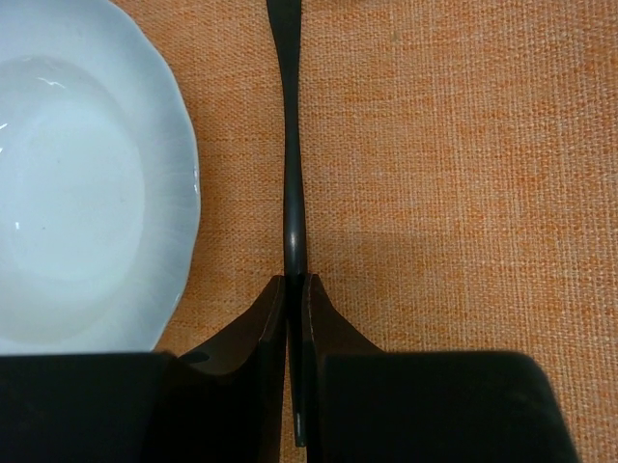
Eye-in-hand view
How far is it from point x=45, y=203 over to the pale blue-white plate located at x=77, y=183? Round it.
about 2 centimetres
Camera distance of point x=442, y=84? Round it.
about 14 centimetres
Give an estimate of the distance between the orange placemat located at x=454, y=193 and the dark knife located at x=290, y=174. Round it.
about 6 centimetres
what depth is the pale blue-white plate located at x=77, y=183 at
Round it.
about 18 centimetres
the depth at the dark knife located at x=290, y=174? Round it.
about 15 centimetres
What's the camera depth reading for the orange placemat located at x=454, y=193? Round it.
about 14 centimetres
